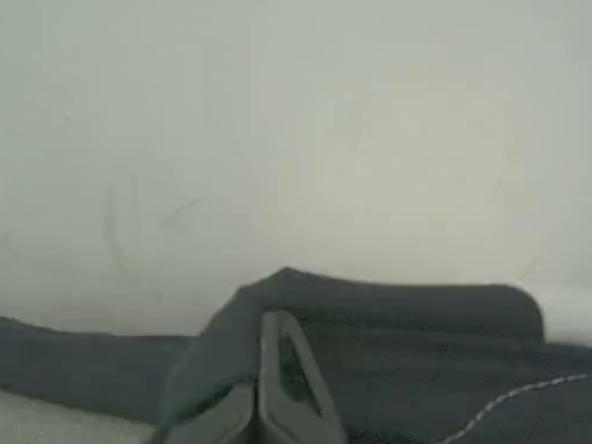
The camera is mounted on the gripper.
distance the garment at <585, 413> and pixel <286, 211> 0.225 m
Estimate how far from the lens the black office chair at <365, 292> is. not visible
